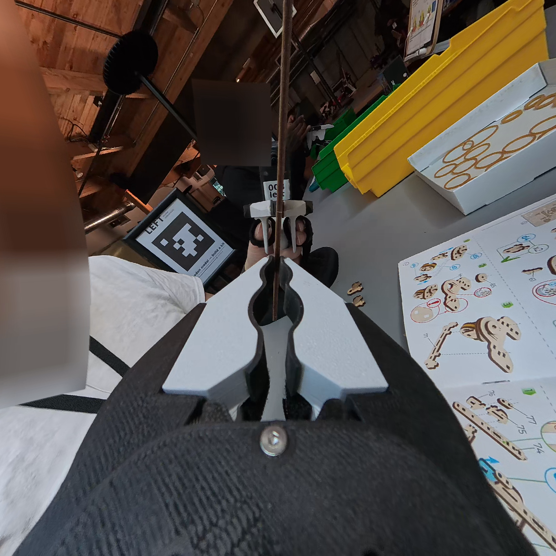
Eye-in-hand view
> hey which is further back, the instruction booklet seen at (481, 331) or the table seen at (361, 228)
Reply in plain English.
The table lies farther out.
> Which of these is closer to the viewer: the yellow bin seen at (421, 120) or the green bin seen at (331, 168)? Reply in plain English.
The yellow bin is closest.
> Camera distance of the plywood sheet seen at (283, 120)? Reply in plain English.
Close to 12.1 cm.
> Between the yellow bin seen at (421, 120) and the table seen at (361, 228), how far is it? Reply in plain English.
Just about 18.4 cm.
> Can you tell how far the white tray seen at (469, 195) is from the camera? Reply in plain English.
I'd say 23.7 cm.
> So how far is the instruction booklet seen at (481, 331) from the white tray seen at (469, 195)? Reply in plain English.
approx 15.7 cm
